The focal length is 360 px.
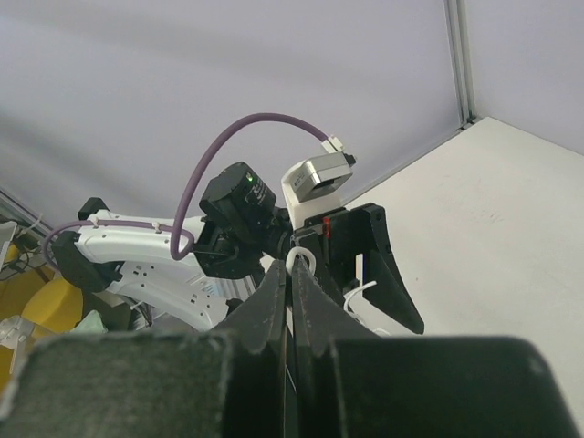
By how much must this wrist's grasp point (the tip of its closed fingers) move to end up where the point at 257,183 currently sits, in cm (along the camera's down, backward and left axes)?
(-5.7, -20.3, 3.4)

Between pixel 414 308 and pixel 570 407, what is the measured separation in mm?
339

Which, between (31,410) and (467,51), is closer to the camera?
(31,410)

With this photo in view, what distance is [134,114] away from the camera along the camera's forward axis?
69.5 cm

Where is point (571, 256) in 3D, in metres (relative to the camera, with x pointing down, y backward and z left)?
(0.056, -0.596, -0.471)

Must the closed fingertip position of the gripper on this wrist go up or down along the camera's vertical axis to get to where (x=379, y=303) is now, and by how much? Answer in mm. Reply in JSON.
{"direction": "down", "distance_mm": 60}

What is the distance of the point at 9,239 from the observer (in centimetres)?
68.7

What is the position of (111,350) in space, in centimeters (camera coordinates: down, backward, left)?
(1.2, -3.3, 1.7)

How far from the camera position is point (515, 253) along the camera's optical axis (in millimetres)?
642

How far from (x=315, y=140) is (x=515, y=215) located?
457 mm

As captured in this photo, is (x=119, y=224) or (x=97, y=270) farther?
(x=97, y=270)

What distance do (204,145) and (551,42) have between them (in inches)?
27.35

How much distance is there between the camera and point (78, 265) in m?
0.485

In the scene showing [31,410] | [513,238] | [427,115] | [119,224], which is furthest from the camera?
[427,115]

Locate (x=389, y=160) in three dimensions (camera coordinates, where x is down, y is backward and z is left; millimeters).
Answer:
(-174, -974, -263)

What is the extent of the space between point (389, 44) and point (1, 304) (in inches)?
67.87

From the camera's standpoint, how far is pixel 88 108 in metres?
0.664

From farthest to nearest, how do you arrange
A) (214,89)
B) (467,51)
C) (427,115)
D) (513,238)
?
(427,115) → (467,51) → (214,89) → (513,238)

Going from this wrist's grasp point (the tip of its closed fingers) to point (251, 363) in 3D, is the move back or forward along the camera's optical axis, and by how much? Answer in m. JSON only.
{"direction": "back", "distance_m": 0.107}

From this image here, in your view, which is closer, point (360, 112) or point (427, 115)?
point (360, 112)

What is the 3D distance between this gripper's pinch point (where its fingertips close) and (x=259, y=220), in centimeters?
22.1

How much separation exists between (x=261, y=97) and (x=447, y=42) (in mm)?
465

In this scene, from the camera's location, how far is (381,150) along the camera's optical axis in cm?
94.7

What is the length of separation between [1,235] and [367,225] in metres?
0.730

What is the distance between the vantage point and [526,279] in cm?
60.2

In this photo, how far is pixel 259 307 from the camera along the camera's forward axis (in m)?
0.093

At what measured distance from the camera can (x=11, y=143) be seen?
0.656 meters
